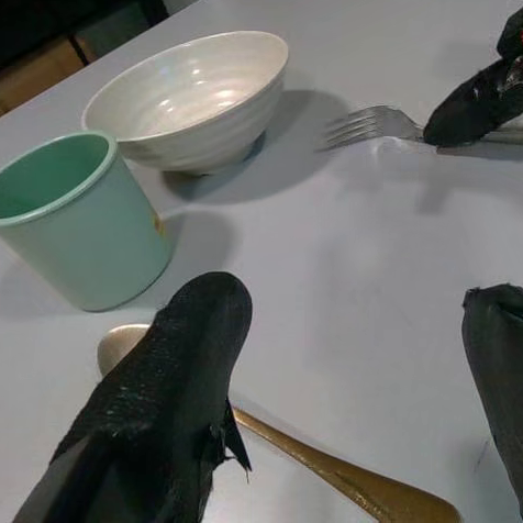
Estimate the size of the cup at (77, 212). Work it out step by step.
Physical size ~ 10.6 cm
Opposite edges: (22, 156), (149, 284)
Size in the image = sqrt((149 - 22)**2 + (284 - 156)**2) = 180 px
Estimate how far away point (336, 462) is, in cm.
18.0
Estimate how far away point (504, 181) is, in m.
0.27
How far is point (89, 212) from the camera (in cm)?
22.5
